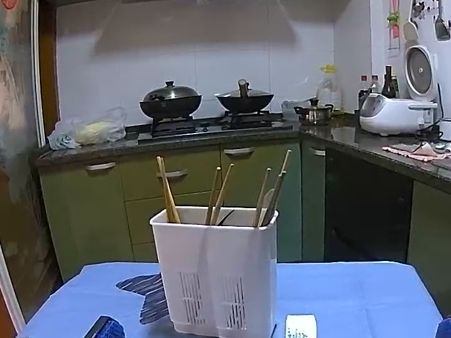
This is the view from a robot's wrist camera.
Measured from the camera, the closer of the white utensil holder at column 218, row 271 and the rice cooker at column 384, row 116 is the white utensil holder.
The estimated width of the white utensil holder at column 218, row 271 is fourteen centimetres.
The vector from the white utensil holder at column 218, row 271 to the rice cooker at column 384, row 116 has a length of one hundred thirty-one centimetres.
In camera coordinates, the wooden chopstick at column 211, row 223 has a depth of forty-three centimetres.
